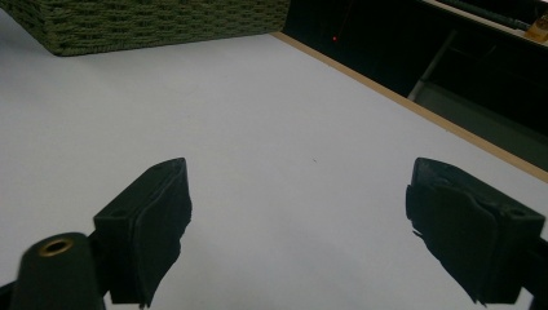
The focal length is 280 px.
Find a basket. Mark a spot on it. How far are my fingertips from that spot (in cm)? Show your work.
Where the fingertips would meet: pixel (295, 171), depth ≈ 11.2 cm
Basket: pixel (79, 27), depth ≈ 27.4 cm
Ahead = object depth - fingertip depth = 27.4 - 11.2 = 16.2 cm
Right of the fingertips ≈ -20.0 cm
Down from the fingertips ≈ -13.1 cm
Straight-line distance = √(ahead² + right² + down²) = √(16.2² + (-20.0)² + (-13.1)²) = 28.9 cm
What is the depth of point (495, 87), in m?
1.422
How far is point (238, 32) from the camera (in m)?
0.446
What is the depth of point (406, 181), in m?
0.270
